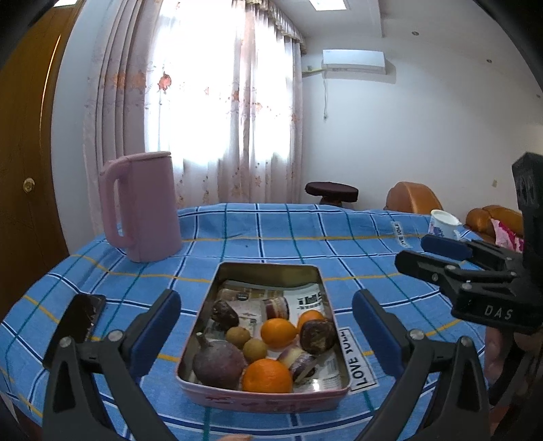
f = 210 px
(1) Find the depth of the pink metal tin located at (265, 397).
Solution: 12.2 cm
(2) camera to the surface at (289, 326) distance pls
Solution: 21.6 cm
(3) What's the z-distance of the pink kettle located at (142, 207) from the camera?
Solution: 34.2 cm
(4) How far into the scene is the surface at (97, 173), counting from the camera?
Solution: 63.9 cm
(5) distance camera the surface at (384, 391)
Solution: 14.2 cm
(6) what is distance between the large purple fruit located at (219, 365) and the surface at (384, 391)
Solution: 17.3 cm
